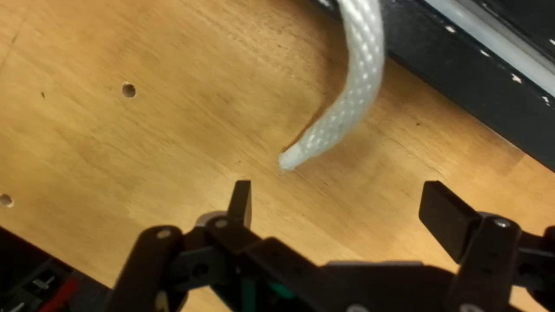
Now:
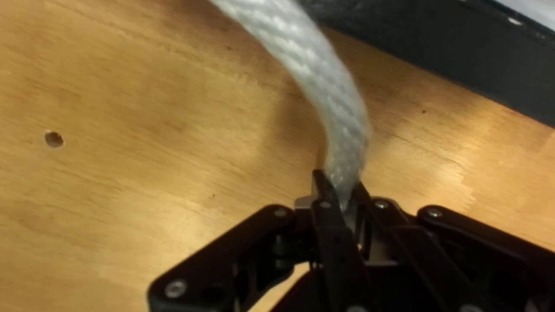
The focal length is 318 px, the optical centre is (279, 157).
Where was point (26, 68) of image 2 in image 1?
[126, 32]
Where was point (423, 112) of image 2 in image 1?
[417, 124]
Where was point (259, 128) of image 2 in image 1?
[288, 112]
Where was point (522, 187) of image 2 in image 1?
[491, 204]
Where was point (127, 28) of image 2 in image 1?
[208, 18]
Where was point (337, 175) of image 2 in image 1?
moved
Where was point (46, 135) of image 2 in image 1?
[124, 85]
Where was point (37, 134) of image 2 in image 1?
[117, 83]
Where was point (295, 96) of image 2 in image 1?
[321, 92]
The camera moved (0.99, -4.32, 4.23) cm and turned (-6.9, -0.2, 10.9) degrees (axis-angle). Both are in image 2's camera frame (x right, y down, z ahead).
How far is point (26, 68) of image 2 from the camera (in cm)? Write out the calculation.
Same point in image 1: (126, 32)
Lens distortion: small
With the camera's turn undone = (126, 32) rotated by (6.9, 0.2, -10.9) degrees = (94, 19)
Disparity in x = 94 − 26 = 68 px
Pixels from centre = 94 − 279 = -185 px
Depth = (focal length × move right − pixels from centre × move ahead) ÷ disparity = (318 × 0.99 − (-185) × 4.23) ÷ 68 = (314.82 − (-782.55)) ÷ 68 = 1097.37 ÷ 68 = 16.1 cm
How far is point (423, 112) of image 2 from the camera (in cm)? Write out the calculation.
Same point in image 1: (417, 124)
Lens distortion: small
With the camera's turn undone = (417, 124) rotated by (6.9, 0.2, -10.9) degrees = (409, 58)
Disparity in y = 58 − 112 = -54 px
Pixels from centre = 58 − 157 = -99 px
Depth = (focal length × move down − pixels from centre × move ahead) ÷ disparity = (318 × (-4.32) − (-99) × 4.23) ÷ (-54) = (-1373.76 − (-418.77)) ÷ (-54) = -954.99 ÷ (-54) = 17.7 cm
